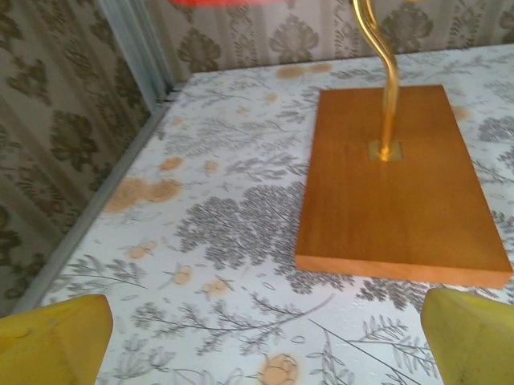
What advance is still needed to bring the fingertips level with the orange-brown wooden slab at (397,180)? -> ~5.5in.
Whether the orange-brown wooden slab at (397,180) is to the gripper's right. Return a boolean. -> True
